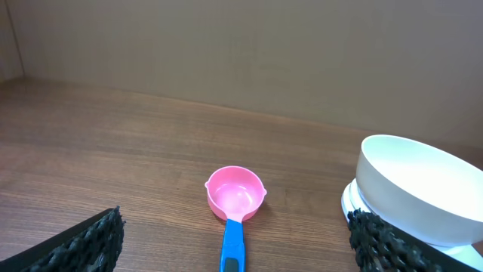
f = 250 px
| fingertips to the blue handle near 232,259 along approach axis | 3.8 in. |
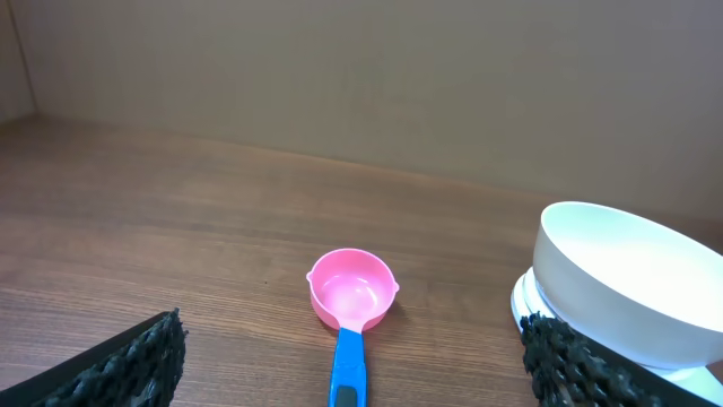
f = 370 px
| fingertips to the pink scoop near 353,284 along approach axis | 8.1 in. |
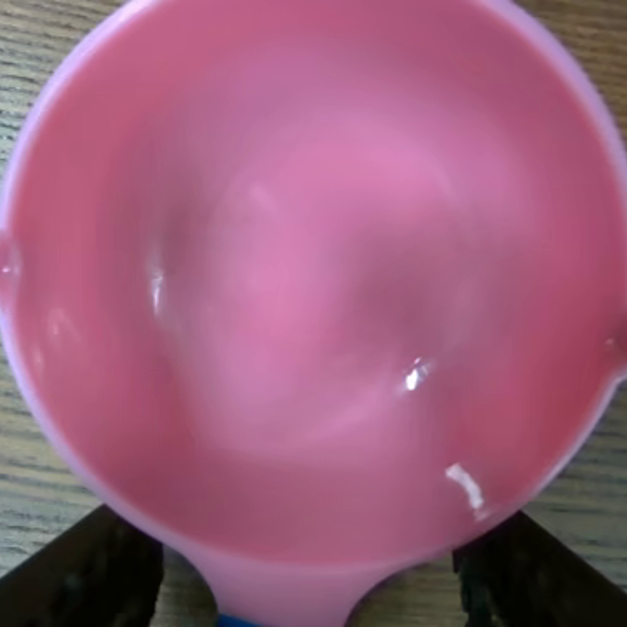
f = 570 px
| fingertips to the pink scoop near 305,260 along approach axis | 0.6 in. |
